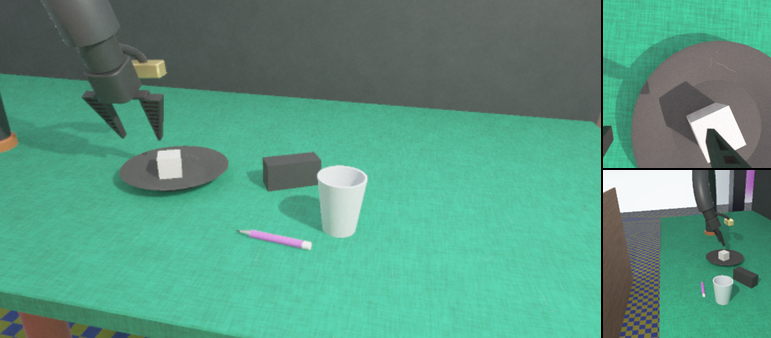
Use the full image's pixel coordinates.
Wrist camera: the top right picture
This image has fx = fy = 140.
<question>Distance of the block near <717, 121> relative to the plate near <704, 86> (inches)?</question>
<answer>The vector from the plate near <704, 86> to the block near <717, 121> has a length of 1.9 in.</answer>
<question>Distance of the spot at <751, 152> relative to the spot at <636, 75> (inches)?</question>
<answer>The vector from the spot at <636, 75> to the spot at <751, 152> has a length of 6.2 in.</answer>
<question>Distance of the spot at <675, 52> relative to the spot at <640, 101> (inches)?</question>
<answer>The vector from the spot at <640, 101> to the spot at <675, 52> has a length of 2.7 in.</answer>
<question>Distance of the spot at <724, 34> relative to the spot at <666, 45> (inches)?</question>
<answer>The vector from the spot at <666, 45> to the spot at <724, 34> has a length of 2.8 in.</answer>
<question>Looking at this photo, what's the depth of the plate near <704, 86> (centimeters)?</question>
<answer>In this image, the depth of the plate near <704, 86> is roughly 16.1 cm.</answer>
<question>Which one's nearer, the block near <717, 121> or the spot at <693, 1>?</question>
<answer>The nearer to the camera, of the block near <717, 121> and the spot at <693, 1>, is the block near <717, 121>.</answer>
